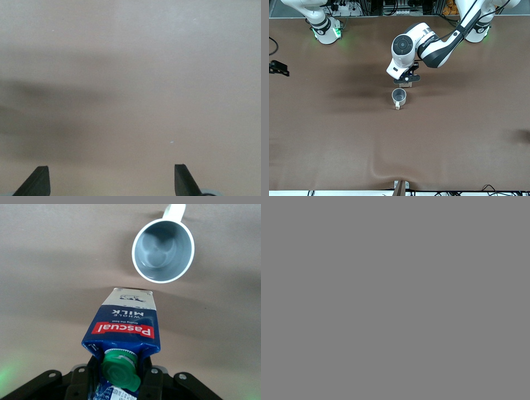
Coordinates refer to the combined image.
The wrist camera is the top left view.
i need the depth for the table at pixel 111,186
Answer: 67.5 cm
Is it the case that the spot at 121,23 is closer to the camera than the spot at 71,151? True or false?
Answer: true
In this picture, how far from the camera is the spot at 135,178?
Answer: 66.1 cm
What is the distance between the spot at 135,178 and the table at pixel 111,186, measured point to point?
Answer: 8.1 cm
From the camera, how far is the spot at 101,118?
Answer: 60.5 cm
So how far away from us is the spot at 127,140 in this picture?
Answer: 62.2 cm
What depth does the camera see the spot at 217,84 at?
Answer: 56.0 cm
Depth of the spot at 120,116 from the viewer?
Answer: 60.0 cm
